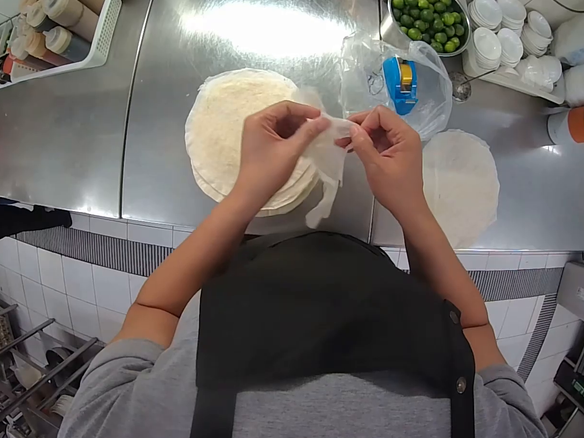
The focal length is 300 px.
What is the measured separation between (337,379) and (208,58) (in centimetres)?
61.9

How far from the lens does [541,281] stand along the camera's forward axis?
1.535 metres

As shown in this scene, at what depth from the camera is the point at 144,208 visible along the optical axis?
0.599 metres

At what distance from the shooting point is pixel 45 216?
1448 mm

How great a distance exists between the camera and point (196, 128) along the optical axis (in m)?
0.535

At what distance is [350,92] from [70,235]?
1.951m

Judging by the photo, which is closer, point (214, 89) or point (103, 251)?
point (214, 89)

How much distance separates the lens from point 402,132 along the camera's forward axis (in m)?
0.283

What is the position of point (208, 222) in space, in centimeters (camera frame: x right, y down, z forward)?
(-9.7, 0.5, 33.7)

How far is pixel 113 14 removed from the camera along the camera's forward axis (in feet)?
1.627

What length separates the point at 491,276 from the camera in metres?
1.633

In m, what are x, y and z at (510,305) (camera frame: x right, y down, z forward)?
(1.528, 0.638, 1.592)

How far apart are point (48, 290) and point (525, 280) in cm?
353.5

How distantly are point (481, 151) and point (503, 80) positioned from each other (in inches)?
7.26

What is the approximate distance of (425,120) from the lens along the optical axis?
0.515 meters

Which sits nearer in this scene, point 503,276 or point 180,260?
point 180,260

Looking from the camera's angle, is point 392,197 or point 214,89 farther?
point 214,89

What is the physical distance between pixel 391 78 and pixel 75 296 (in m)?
2.241

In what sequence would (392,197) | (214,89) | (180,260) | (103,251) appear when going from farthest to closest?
(103,251)
(214,89)
(180,260)
(392,197)

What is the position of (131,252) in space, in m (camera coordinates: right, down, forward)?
(-0.935, 0.209, 1.546)

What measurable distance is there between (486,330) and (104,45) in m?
0.928

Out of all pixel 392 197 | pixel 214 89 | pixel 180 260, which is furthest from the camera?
pixel 214 89

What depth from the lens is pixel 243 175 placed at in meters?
0.318
